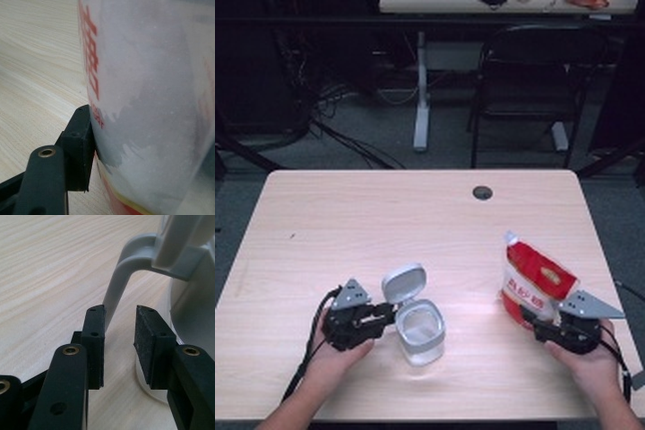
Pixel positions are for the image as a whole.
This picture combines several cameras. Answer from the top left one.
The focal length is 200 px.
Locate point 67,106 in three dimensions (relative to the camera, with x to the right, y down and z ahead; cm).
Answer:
(-4.0, -0.1, 19.8)

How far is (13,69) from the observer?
251 mm

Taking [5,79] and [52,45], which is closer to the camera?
[5,79]

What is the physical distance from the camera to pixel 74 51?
0.915ft

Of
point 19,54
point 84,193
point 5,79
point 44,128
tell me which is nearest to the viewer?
point 84,193

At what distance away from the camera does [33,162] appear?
6.7cm

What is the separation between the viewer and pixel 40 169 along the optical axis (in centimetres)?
6.4

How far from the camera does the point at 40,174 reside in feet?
0.202

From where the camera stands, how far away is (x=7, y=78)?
23.8 cm

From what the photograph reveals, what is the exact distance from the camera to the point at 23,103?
20.4 centimetres

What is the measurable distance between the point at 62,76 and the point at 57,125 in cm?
7.9

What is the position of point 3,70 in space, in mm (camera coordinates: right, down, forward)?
(-130, -46, 251)

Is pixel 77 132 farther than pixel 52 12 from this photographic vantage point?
No

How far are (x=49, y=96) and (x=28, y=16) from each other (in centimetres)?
25.9

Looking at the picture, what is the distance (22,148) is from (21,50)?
0.180 m

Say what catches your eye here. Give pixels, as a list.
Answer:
- bag [161,89]

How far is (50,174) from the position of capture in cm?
6.1

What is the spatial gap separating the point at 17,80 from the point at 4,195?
0.191m
